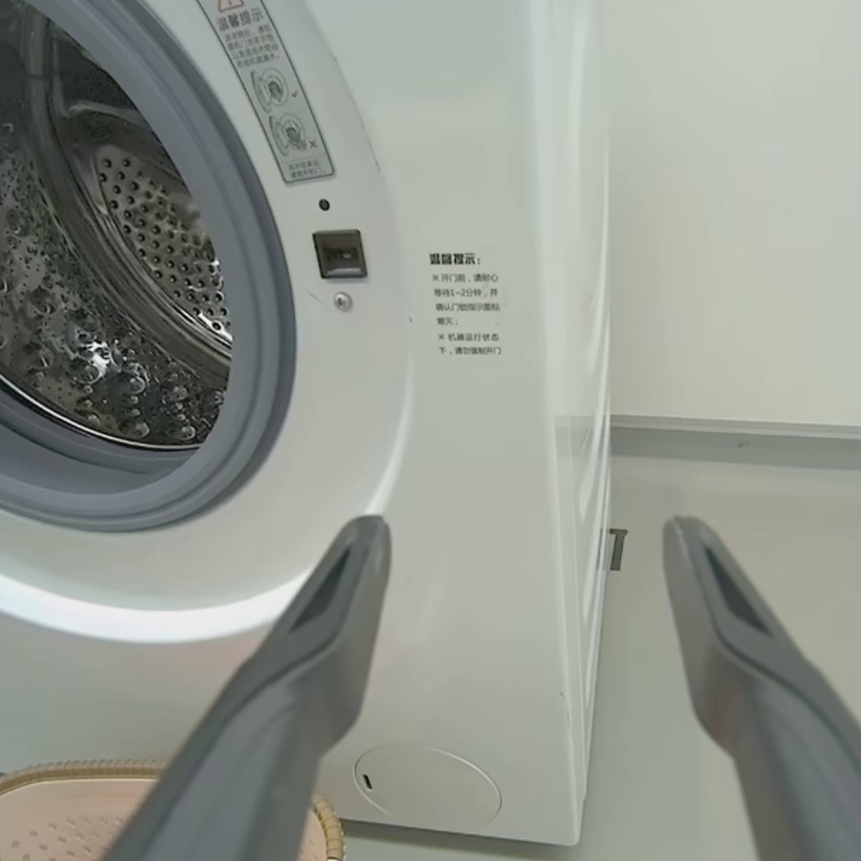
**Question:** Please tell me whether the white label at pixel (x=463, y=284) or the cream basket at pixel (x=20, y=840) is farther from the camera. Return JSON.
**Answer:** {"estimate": "cream basket"}

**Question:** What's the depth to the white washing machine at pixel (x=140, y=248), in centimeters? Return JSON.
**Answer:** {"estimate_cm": 75.2}

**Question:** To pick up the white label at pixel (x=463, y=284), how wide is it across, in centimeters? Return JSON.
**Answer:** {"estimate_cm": 3.2}

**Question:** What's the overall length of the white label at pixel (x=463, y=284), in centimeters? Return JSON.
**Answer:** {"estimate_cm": 4.5}

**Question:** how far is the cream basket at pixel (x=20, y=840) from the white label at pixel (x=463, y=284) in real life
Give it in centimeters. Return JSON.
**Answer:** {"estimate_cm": 49.6}

